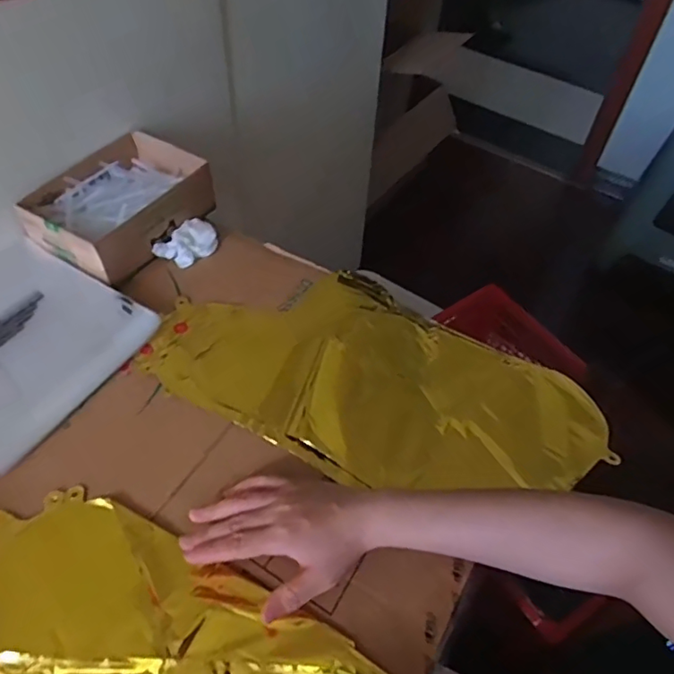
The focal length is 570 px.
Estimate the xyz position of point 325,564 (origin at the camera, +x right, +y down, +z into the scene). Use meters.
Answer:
(-0.009, 0.171, 0.434)

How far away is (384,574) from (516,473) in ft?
0.51

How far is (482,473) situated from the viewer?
1.715 ft

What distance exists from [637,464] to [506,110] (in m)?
1.94

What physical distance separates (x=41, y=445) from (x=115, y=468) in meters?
0.07

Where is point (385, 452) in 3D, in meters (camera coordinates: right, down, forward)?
(0.044, 0.106, 0.529)

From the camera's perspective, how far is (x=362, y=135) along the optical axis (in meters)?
1.33

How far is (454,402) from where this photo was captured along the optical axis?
56.8 cm

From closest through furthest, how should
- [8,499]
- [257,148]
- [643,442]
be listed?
[8,499] < [643,442] < [257,148]

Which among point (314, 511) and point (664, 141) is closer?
point (314, 511)

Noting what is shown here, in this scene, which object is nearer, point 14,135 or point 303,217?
point 14,135

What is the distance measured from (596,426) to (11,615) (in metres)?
0.54

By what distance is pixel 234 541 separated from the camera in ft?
1.42

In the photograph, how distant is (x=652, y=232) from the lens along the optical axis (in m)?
1.81

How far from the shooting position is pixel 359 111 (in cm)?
128.6

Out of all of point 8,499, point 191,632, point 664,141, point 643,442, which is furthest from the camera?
point 664,141

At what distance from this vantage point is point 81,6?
24.26 inches

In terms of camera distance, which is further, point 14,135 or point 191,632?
point 14,135

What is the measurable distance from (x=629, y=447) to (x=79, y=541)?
946mm

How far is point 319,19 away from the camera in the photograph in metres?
1.17

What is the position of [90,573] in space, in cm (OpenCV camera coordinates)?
(-19.0, 18.2, 44.6)

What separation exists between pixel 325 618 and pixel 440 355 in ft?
0.92

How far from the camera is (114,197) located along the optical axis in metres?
0.66
